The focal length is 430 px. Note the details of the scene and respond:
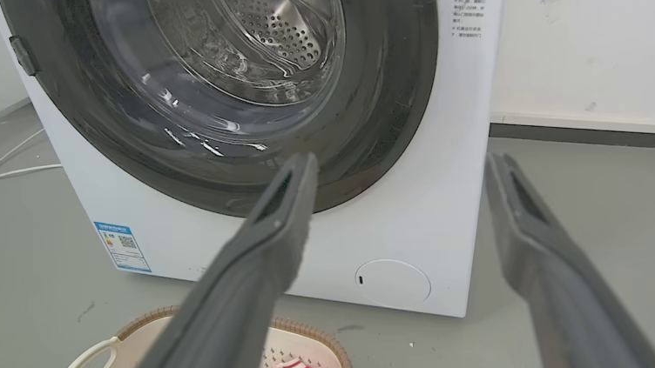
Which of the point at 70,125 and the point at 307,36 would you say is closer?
the point at 307,36

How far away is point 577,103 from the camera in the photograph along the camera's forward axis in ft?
3.190

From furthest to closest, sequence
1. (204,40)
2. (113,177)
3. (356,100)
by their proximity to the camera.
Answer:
1. (113,177)
2. (204,40)
3. (356,100)

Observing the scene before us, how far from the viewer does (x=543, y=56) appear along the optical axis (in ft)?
3.052

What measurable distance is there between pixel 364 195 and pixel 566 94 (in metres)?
0.710

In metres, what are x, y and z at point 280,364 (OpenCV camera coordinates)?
(-0.056, 0.222, 0.573)

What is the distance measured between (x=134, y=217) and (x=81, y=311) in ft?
0.725

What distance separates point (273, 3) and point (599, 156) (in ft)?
2.914

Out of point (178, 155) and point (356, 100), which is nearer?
point (356, 100)

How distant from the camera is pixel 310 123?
51.6cm

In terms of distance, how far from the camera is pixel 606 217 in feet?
2.690

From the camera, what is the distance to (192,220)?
0.685 meters

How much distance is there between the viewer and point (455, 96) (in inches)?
17.20

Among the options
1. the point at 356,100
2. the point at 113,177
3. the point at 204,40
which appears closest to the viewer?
the point at 356,100

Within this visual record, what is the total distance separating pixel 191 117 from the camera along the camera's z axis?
23.22 inches

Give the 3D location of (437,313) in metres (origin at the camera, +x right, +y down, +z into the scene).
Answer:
(0.170, 0.200, 0.671)

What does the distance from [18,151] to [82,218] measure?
44.7cm

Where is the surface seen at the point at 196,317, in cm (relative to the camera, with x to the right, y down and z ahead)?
(-2.0, 2.0, 7.2)

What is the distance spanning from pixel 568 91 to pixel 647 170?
0.260 metres

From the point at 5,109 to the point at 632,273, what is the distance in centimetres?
162.3

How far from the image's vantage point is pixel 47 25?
0.511m

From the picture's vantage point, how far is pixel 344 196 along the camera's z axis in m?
0.517

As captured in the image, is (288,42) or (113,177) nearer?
(288,42)
